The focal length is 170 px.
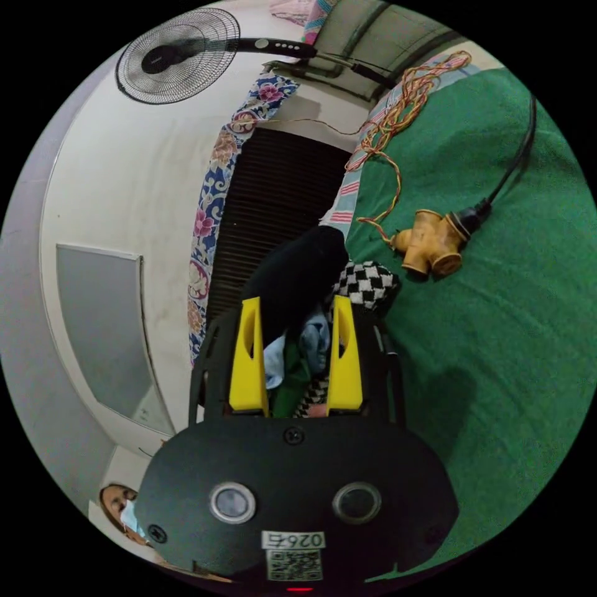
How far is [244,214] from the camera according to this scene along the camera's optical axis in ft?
2.481

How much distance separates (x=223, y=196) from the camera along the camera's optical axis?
2.315 ft

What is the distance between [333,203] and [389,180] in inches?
18.90

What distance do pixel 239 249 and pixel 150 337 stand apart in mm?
1129

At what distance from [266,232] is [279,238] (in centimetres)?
7.1

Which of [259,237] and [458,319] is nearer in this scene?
[458,319]

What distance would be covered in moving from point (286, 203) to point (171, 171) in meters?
0.782

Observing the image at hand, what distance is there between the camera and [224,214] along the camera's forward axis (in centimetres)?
74.1

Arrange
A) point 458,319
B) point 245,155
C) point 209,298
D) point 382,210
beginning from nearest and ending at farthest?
point 458,319
point 382,210
point 245,155
point 209,298

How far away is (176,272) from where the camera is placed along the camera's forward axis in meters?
0.965

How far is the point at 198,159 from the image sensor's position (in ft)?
2.340

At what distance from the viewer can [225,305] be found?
0.925m

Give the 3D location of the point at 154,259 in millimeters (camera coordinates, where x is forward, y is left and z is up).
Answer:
(903, 967, 289)

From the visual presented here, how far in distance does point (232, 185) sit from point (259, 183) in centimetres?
13.2

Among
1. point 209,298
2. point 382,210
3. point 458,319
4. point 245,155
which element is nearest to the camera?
point 458,319

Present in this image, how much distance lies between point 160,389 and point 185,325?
3.301 feet

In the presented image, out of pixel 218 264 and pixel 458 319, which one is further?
pixel 218 264

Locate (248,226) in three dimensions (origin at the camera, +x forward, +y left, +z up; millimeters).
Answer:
(781, 254, 367)

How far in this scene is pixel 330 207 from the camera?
2.570ft

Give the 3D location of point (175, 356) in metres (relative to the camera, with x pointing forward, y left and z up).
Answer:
(1.220, 1.061, -0.446)

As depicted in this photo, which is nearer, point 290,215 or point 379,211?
point 379,211

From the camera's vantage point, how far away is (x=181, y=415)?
61.75 inches

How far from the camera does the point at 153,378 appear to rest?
4.248ft
